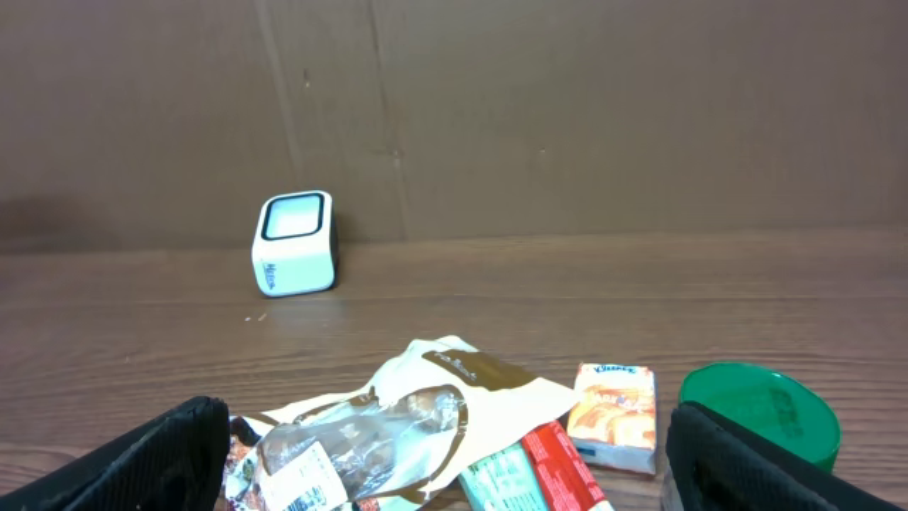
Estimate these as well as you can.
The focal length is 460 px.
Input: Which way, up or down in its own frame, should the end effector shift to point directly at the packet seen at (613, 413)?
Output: down
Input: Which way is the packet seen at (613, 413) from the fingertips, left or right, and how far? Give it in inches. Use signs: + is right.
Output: 4.1
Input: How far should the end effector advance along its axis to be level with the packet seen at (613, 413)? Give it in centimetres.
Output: 15.5
